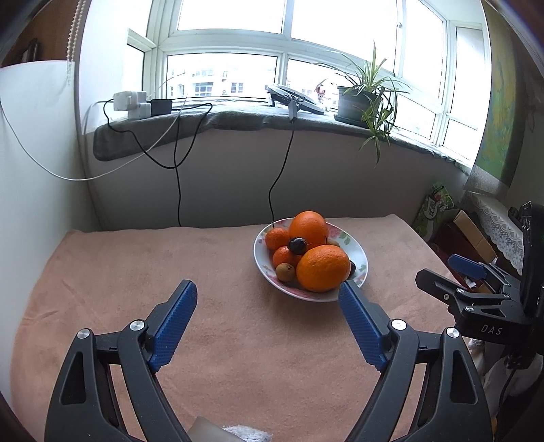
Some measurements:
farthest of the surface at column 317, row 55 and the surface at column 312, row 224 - the surface at column 317, row 55
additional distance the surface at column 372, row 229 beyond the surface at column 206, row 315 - 19.2 centimetres
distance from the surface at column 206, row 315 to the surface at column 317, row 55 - 137.1 centimetres
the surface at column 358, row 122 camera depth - 52.2 centimetres
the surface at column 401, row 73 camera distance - 102.6 centimetres
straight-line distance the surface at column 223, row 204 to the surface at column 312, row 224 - 27.7 centimetres
